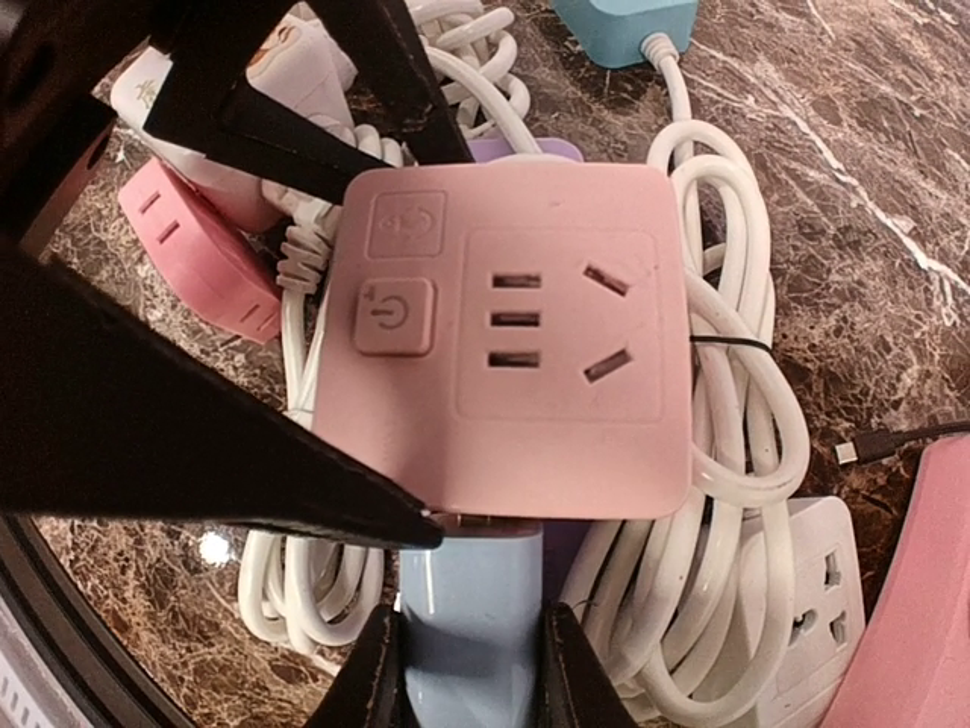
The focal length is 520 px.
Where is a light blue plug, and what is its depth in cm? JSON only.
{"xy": [611, 29], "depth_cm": 16.7}
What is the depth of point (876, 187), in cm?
16.3
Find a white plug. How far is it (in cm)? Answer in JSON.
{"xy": [796, 698], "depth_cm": 10.1}
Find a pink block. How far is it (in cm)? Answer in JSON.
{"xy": [531, 398], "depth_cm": 7.5}
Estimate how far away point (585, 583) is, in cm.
11.3
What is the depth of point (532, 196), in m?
0.082
